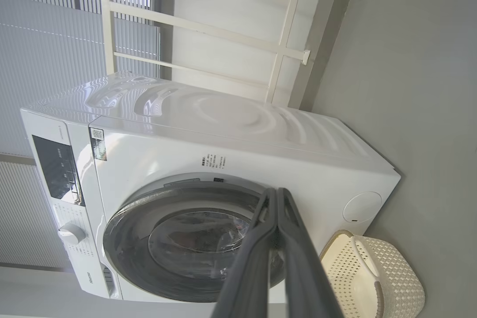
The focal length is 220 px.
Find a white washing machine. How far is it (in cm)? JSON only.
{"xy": [163, 153], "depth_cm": 40.8}
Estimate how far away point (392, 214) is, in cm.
54.8
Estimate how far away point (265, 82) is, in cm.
117.7
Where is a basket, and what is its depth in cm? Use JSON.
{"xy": [375, 283], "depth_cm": 39.8}
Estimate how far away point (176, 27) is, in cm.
102.5
